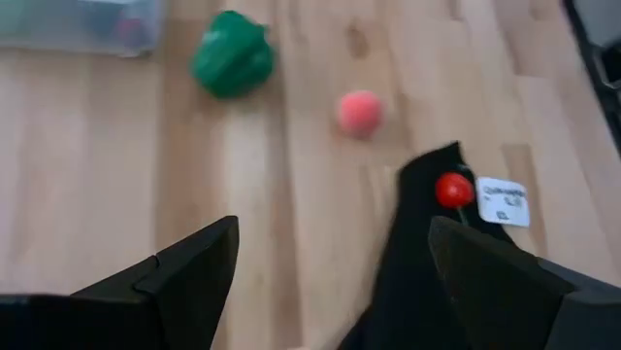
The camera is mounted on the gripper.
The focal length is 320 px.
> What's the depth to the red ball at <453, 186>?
Somewhere near 220 millimetres.
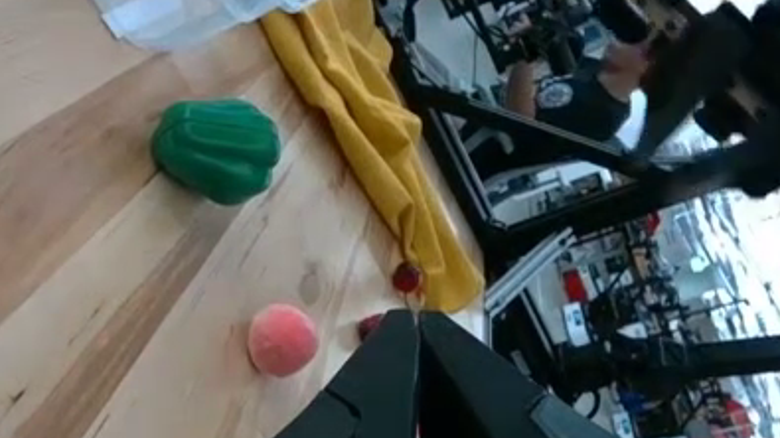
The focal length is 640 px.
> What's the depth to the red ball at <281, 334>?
Somewhere near 302 millimetres.
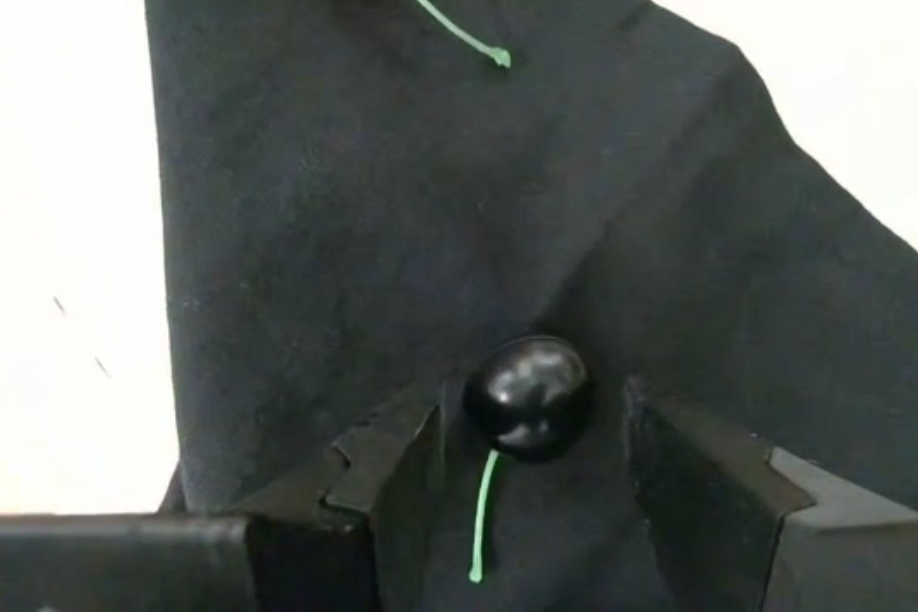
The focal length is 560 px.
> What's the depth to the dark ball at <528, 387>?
Somewhere near 104 millimetres.
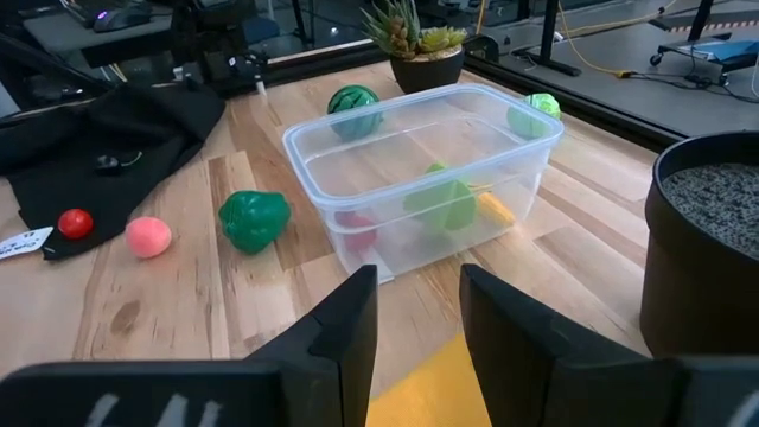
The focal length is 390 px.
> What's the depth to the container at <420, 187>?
Somewhere near 215 millimetres.
